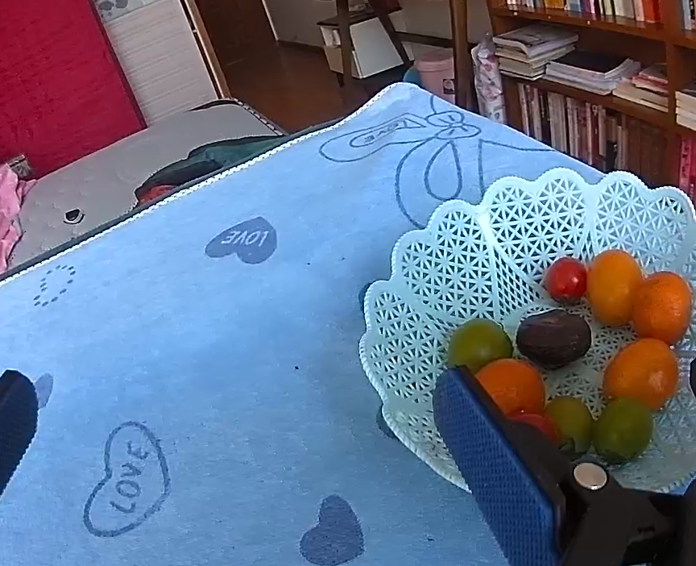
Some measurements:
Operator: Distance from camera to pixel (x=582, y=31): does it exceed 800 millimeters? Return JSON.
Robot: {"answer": true}
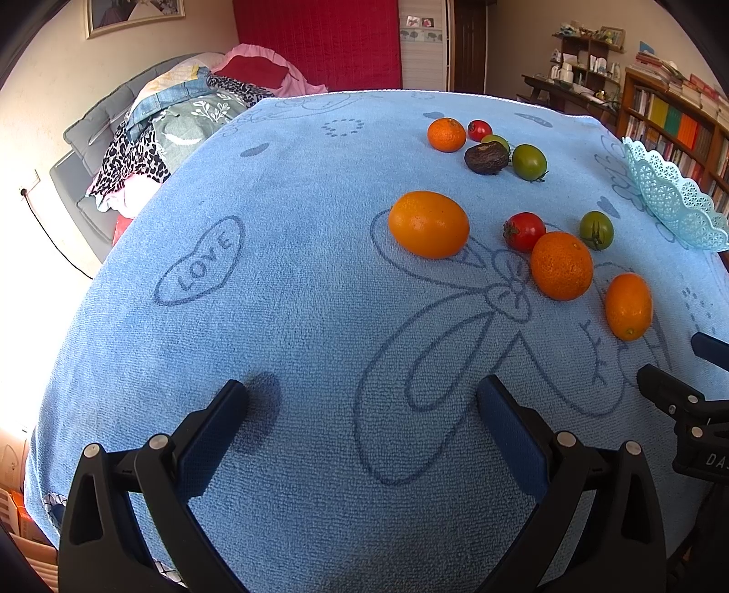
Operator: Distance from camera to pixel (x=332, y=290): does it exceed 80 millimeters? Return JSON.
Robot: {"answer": true}
